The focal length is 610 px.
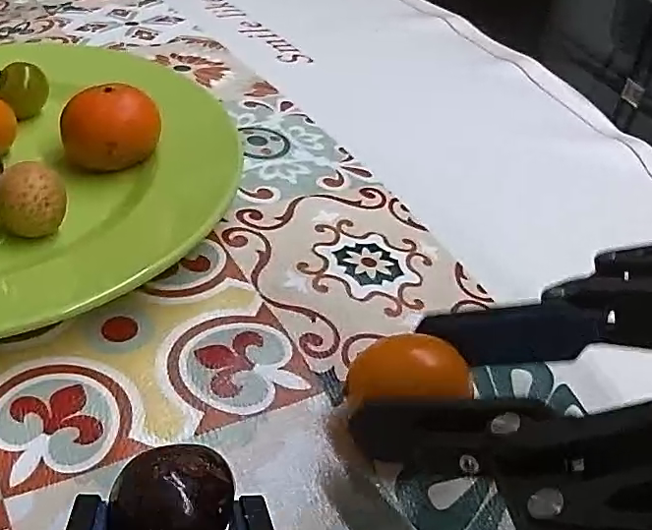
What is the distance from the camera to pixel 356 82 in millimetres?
377

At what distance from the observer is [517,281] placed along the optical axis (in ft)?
0.842

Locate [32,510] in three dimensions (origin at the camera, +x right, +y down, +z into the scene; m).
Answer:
(-0.073, 0.062, 0.131)

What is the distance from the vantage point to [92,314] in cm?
18.5

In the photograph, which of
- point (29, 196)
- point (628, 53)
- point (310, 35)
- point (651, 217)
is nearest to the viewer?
point (29, 196)

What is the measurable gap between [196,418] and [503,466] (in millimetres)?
89

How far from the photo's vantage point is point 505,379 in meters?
0.210

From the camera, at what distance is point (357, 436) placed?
0.527 ft

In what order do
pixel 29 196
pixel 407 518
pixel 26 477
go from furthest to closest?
pixel 29 196 → pixel 407 518 → pixel 26 477

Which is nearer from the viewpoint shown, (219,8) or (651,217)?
(651,217)

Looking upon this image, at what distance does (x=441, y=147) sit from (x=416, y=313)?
0.468ft

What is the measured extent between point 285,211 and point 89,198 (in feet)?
0.261

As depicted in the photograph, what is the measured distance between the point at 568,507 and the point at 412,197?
8.03 inches

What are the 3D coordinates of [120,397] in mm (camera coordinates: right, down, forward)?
(-59, 38, 164)

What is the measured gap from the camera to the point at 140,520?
10.0cm

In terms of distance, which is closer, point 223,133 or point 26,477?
point 26,477

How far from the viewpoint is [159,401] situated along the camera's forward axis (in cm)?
16.6

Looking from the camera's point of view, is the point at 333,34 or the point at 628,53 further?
the point at 628,53

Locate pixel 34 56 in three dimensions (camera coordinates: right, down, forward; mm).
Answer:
(-147, -118, 285)

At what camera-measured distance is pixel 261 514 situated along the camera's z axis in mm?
105

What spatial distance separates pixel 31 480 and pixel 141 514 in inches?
2.25

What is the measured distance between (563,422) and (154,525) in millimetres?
83

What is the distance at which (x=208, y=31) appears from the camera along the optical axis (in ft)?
1.303
